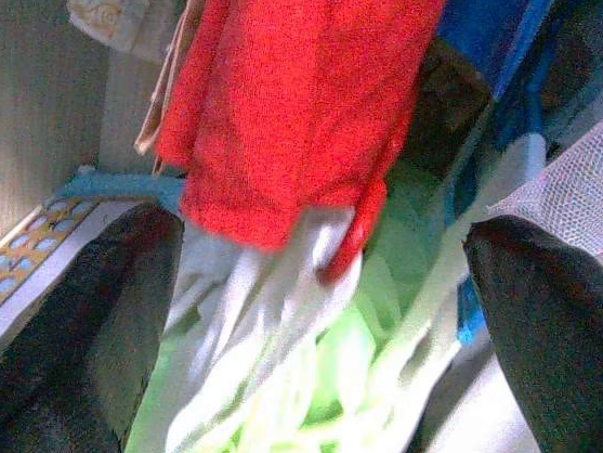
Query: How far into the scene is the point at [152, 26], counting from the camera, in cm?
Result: 36.7 cm.
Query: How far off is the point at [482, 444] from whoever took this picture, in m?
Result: 0.197 m.
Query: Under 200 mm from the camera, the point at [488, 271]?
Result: Yes.
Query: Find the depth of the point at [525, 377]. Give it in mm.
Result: 82 mm.
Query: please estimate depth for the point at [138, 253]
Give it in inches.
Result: 2.9 in.
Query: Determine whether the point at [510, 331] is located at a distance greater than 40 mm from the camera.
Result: Yes.
